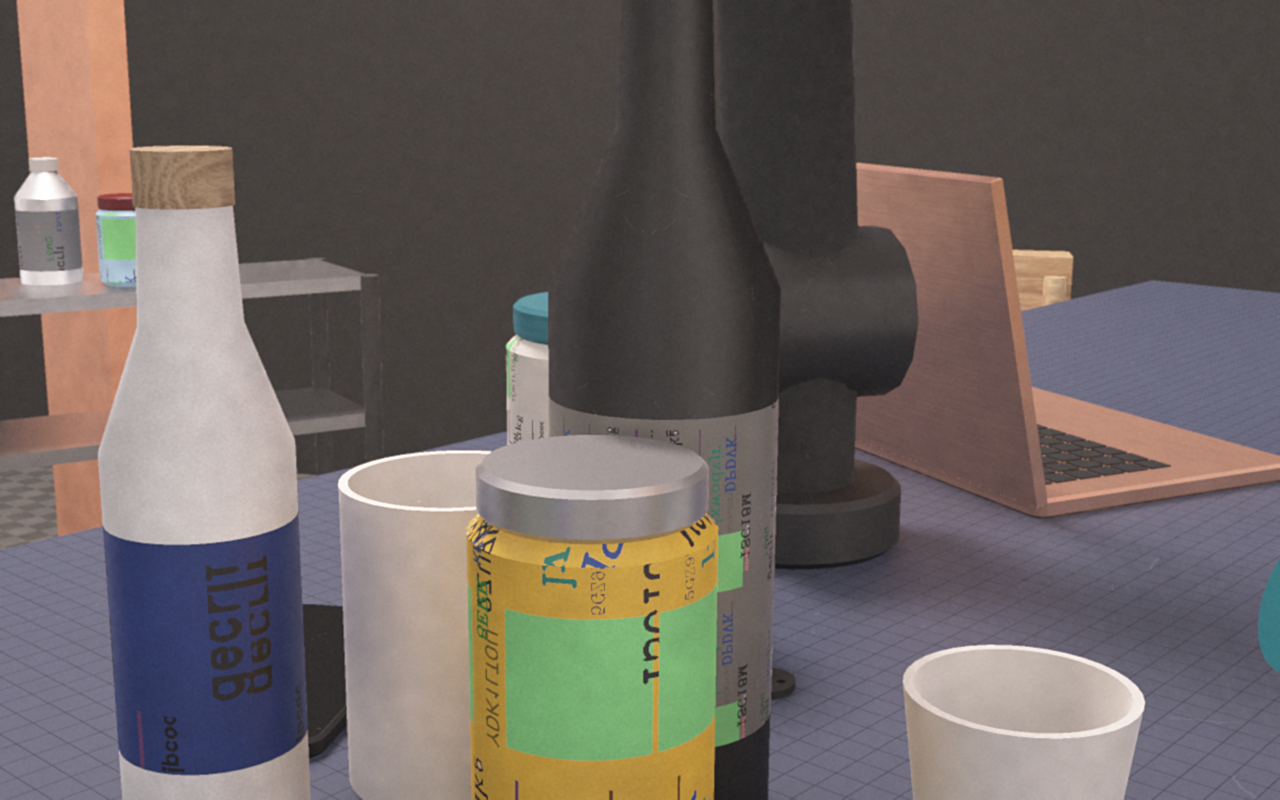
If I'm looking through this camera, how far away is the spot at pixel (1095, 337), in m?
The spot at pixel (1095, 337) sits about 1.50 m away.

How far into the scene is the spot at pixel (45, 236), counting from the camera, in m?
Approximately 1.70 m.

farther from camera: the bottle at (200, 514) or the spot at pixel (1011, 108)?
The spot at pixel (1011, 108), by depth.

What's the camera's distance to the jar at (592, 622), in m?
That's 0.41 m.

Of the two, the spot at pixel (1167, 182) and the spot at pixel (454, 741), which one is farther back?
the spot at pixel (1167, 182)

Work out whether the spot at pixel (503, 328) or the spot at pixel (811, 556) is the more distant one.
The spot at pixel (503, 328) is deeper.

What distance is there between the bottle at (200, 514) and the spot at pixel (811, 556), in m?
I'd say 0.40 m.

